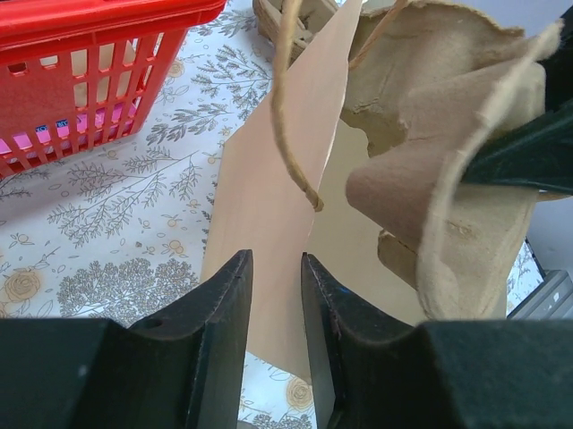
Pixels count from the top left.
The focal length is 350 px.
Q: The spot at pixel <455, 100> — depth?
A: From the viewpoint of this photo, the spot at pixel <455, 100> is 0.106 m away.
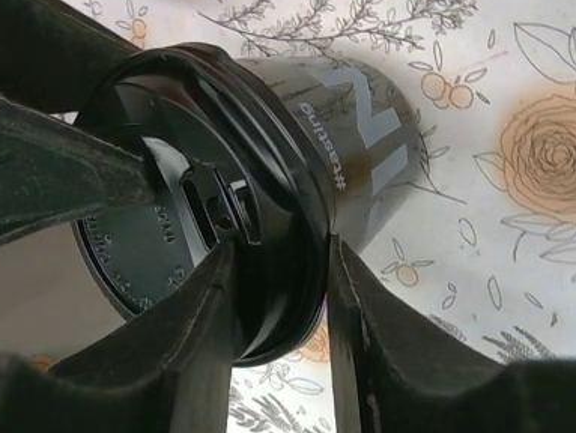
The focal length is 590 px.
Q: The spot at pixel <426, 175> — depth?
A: From the viewpoint of this photo, the spot at pixel <426, 175> is 0.218 m away.
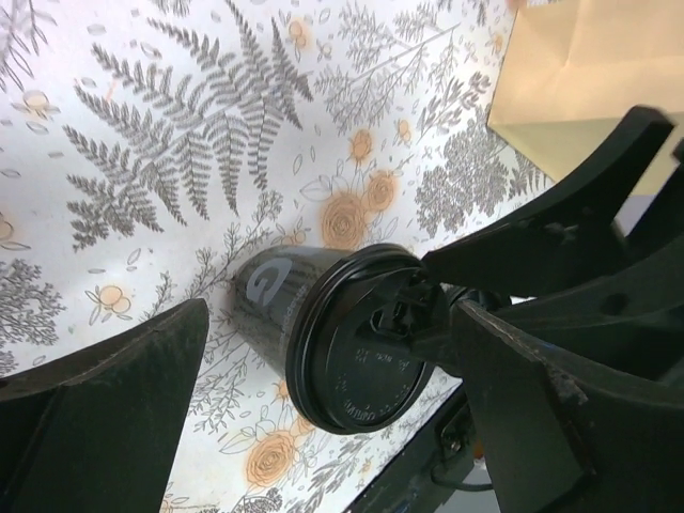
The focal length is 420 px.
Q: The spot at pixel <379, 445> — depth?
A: From the viewpoint of this photo, the spot at pixel <379, 445> is 0.373 m away.
